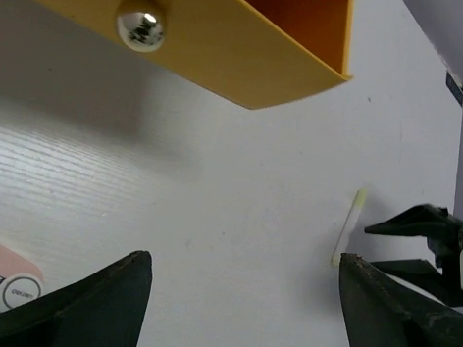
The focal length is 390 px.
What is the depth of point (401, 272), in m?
0.470
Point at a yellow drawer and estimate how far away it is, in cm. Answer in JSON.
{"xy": [263, 42], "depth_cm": 18.4}
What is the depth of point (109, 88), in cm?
29.8
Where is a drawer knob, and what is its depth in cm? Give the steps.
Pixel: (139, 15)
Edges: (117, 24), (164, 24)
Size in pixels = 164 − 117 = 47 px
True size ≈ 2.0 cm
Distance from the camera = focal length × true size ÷ size in pixels = 390 × 2.0 ÷ 47 = 16.6 cm
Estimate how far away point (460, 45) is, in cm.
77.4
